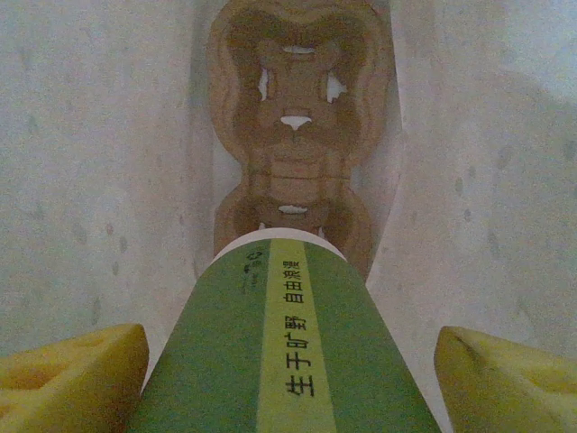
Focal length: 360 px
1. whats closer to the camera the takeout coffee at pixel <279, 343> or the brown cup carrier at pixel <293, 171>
the takeout coffee
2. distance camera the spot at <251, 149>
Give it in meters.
around 0.238 meters
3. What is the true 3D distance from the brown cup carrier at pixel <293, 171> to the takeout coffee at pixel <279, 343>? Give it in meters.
around 0.177 meters
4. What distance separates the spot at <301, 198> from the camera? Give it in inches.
around 9.7 inches
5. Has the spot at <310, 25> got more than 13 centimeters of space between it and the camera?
yes
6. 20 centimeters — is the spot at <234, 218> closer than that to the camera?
no
